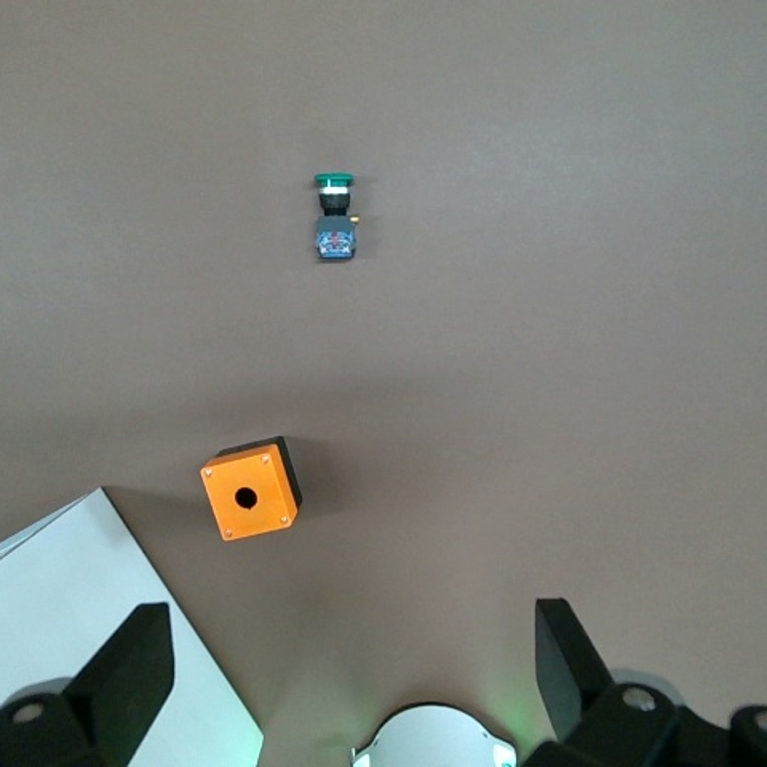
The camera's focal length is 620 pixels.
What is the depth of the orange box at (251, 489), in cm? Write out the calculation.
True size ≈ 8.5 cm
Endpoints: (210, 502), (295, 477)
Size in the image = √((295 − 210)² + (502 − 477)²) = 89 px
Depth = focal length × true size / size in the image = 620 × 8.5 / 89 = 59.2 cm
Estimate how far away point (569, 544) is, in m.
0.663
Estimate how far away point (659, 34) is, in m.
0.559
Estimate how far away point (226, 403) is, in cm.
64.8
